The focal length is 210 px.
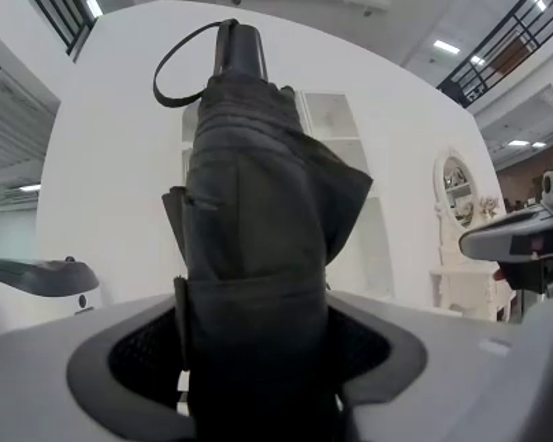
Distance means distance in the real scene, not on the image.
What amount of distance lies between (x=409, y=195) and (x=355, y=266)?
2.118 feet

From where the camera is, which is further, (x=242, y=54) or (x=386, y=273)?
(x=386, y=273)

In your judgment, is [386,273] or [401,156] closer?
[386,273]

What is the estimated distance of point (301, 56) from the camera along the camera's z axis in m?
1.328

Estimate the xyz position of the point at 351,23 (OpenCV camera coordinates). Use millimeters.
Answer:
(1901, -4508, 3450)

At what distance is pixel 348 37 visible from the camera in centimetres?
351.5

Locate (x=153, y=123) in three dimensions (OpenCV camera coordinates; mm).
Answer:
(-769, -603, 1069)

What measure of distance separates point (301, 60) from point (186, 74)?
2.909ft

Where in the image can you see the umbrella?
[260, 216]

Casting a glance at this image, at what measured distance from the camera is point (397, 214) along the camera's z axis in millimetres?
1258

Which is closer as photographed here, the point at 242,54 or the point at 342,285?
the point at 242,54

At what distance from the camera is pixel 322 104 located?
1120 mm

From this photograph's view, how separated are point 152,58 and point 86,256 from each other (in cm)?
152.0

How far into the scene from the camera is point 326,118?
1260 millimetres

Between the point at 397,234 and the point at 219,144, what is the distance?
1410 millimetres

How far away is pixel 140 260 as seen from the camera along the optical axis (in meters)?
0.978

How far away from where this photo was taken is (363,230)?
1142mm

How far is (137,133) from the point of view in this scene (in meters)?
1.047
